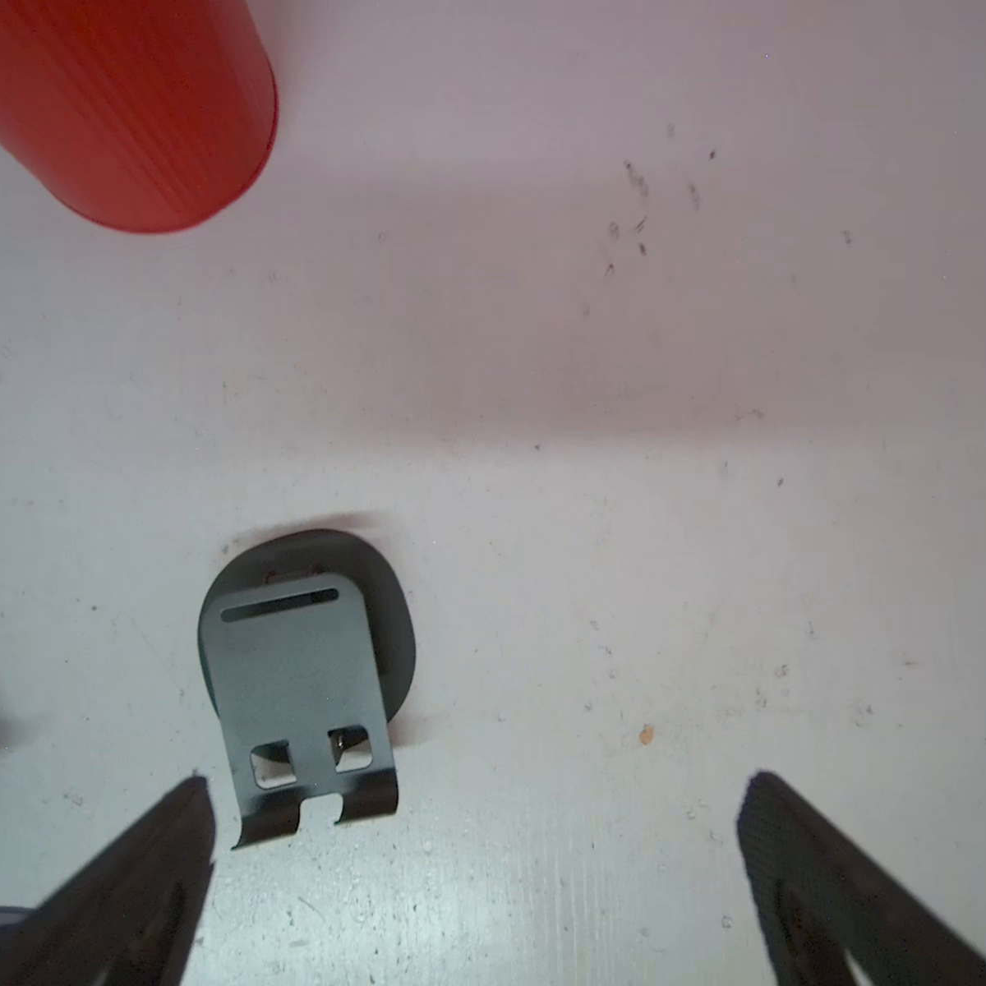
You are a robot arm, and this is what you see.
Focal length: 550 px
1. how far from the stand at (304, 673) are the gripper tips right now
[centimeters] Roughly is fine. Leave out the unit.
13
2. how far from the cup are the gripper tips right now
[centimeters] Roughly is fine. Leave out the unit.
23
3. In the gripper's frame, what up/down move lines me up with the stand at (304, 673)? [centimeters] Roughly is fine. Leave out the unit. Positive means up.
-6
